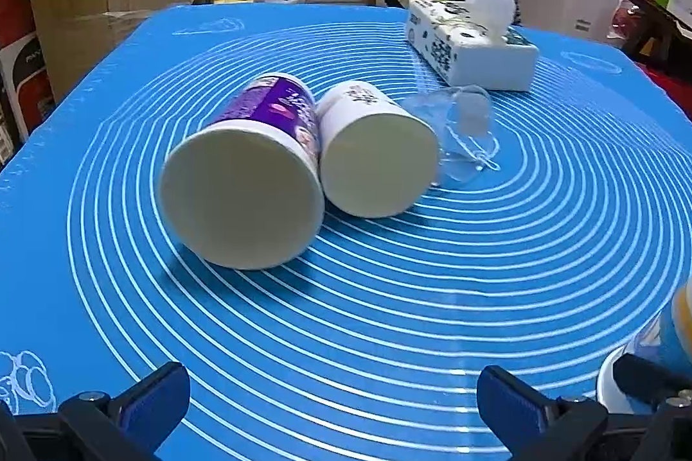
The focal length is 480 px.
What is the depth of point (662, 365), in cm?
15.8
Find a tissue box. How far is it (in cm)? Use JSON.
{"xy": [470, 42], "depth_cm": 37.7}
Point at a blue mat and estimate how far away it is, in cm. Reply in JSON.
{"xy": [399, 318], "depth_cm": 23.0}
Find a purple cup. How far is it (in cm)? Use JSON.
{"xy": [252, 183], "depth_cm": 21.4}
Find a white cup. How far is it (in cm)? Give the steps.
Position in the image: (374, 157)
Endpoints: (331, 203), (401, 107)
Size in pixels = √((401 - 331)² + (203 - 107)²) = 119 px
Actual size ≈ 6.6 cm
Distance = focal length × actual size / size in pixels = 480 × 6.6 / 119 = 26.6 cm
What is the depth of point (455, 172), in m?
0.304
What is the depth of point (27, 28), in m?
0.876
